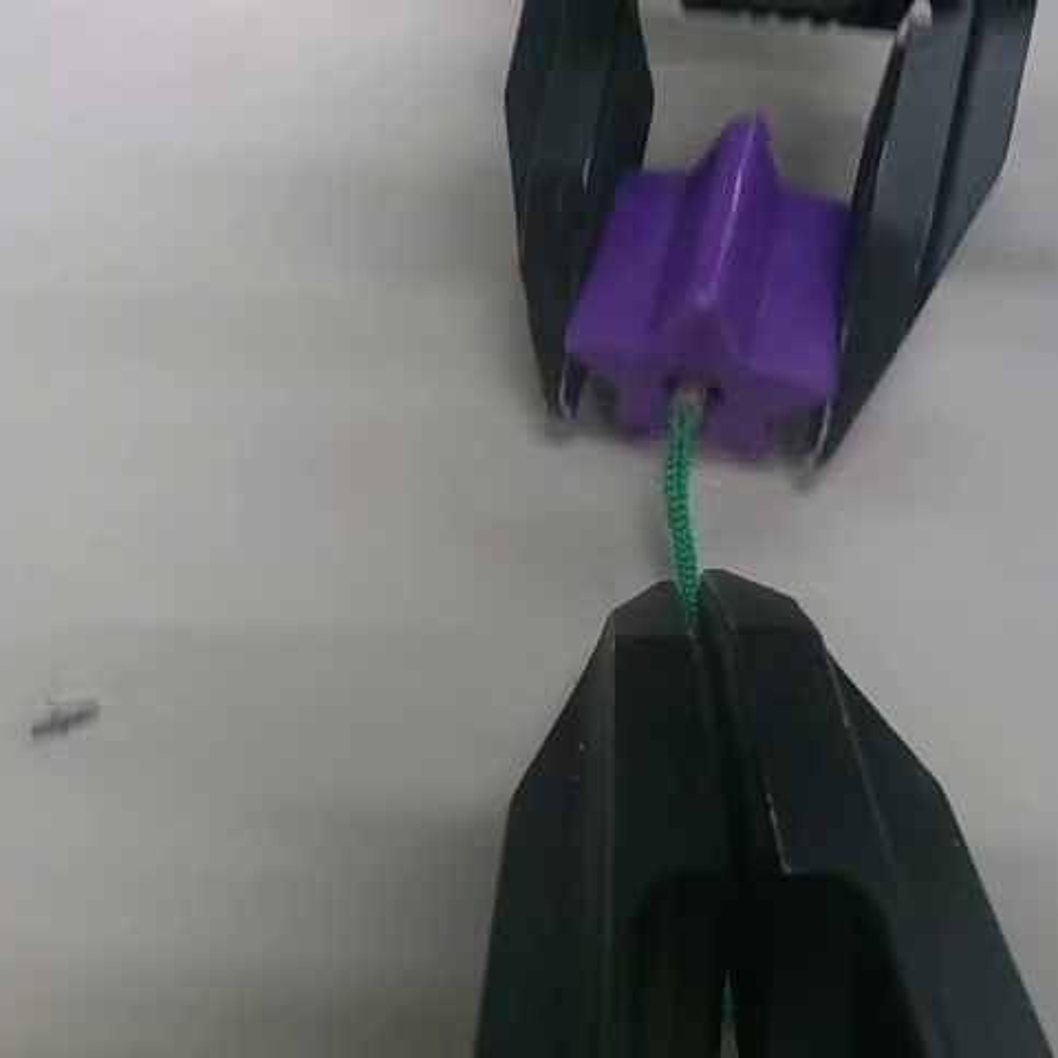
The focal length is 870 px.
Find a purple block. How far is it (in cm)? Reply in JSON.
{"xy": [715, 274], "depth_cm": 10.3}
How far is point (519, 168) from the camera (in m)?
0.11
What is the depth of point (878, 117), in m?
0.11
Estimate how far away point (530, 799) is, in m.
0.07
